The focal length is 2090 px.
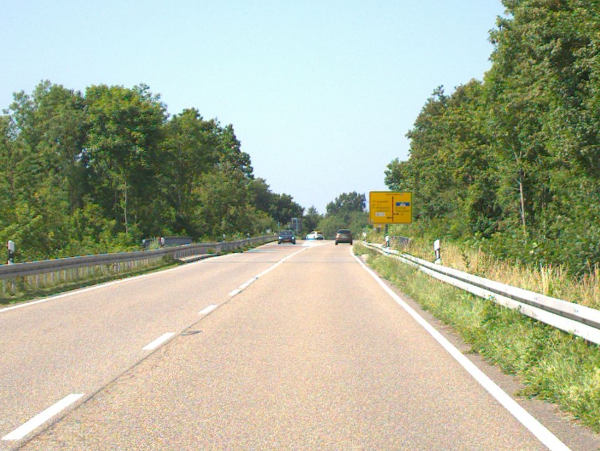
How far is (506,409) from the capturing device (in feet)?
58.0

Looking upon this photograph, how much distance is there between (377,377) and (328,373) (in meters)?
0.72

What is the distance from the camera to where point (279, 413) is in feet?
56.6

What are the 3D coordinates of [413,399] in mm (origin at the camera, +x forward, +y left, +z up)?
(18724, -1021, -1548)

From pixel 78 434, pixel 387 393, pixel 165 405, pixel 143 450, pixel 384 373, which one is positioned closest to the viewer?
pixel 143 450

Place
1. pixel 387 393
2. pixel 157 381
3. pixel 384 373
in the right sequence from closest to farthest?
pixel 387 393 → pixel 157 381 → pixel 384 373

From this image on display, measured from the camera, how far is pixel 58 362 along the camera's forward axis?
77.7ft

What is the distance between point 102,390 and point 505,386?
154 inches

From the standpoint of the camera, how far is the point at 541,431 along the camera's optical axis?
51.5 ft

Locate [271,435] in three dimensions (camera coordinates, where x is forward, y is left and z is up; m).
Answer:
(15.42, 0.21, -1.54)

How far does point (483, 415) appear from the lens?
17199mm

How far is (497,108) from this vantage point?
76.0 meters

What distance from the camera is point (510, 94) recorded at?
75.6m

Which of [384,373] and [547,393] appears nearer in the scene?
[547,393]

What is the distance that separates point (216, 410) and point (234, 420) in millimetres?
848

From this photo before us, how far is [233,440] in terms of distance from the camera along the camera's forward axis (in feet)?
49.3

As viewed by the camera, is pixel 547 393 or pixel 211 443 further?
pixel 547 393

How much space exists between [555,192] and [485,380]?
45995 mm

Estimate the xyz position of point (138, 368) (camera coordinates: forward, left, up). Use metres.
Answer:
(22.44, 1.74, -1.53)

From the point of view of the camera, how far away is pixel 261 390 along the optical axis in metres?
19.6

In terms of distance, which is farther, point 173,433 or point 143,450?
point 173,433

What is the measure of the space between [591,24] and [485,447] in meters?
25.6

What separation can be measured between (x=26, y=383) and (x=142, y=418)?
12.8 ft
